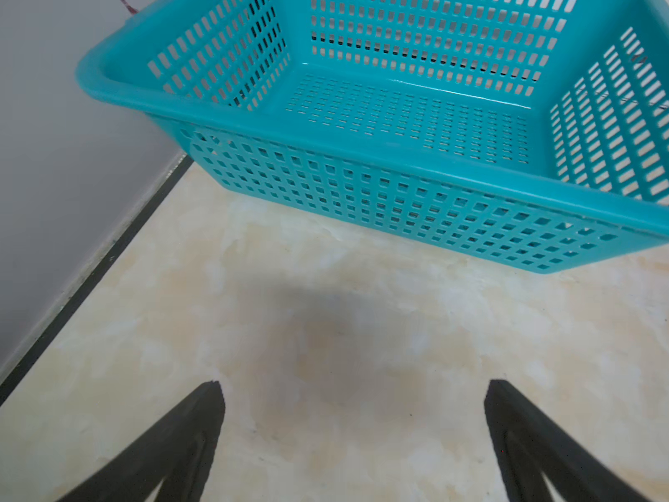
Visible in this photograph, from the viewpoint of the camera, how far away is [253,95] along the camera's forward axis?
27.6 centimetres

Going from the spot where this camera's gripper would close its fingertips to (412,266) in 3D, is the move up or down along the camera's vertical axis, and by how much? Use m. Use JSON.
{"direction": "up", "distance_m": 0.037}

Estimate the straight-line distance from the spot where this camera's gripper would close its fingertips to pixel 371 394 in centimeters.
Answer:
8.7

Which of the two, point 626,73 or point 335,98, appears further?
point 335,98

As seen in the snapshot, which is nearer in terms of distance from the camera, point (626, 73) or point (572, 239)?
point (572, 239)

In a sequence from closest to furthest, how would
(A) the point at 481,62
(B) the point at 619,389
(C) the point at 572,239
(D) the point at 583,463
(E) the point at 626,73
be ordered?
(D) the point at 583,463, (C) the point at 572,239, (B) the point at 619,389, (E) the point at 626,73, (A) the point at 481,62

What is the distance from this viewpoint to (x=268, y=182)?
0.669 feet

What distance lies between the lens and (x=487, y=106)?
29.1 centimetres

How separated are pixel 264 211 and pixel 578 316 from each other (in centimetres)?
24.9

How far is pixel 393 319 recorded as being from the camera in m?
0.194

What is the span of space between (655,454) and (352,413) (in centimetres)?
17.3

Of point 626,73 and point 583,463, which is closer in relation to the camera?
point 583,463

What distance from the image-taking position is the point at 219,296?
0.207 metres

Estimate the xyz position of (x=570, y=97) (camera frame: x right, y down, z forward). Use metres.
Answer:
(0.220, -0.133, 0.241)

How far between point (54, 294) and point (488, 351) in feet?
1.045

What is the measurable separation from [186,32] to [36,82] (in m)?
0.110

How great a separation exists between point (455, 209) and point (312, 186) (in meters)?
0.089

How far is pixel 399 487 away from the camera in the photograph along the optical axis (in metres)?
0.153

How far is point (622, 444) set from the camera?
155 millimetres

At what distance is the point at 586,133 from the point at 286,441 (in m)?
0.303

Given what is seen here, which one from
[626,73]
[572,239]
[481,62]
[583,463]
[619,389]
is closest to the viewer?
[583,463]

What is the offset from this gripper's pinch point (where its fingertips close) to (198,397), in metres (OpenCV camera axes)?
(-0.045, -0.007, -0.009)

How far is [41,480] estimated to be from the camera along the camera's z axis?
163mm

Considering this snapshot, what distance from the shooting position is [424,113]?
0.949ft

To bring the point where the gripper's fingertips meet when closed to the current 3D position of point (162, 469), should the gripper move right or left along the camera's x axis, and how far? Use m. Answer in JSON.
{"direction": "left", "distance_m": 0.047}

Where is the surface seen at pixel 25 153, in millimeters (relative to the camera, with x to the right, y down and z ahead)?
(-221, -66, 212)

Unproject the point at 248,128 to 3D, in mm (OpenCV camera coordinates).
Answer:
(-41, -55, 134)
